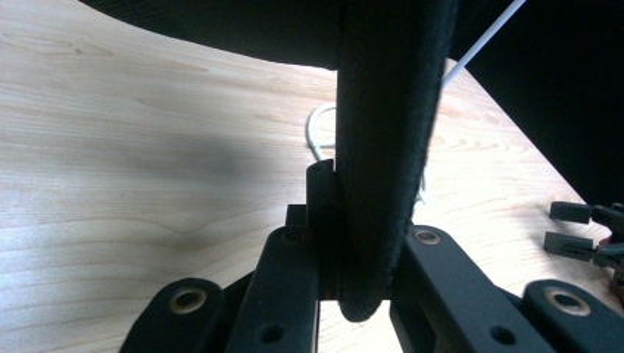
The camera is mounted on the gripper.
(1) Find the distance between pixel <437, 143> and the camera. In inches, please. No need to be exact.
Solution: 16 in.
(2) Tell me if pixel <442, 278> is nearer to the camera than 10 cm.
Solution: yes
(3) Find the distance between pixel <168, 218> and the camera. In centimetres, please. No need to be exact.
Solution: Around 18 cm.
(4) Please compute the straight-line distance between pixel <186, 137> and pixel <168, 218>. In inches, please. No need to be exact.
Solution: I'd say 3 in.
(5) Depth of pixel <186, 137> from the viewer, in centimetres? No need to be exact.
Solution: Its depth is about 23 cm.
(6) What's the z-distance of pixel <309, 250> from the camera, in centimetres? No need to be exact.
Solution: That's 7 cm.
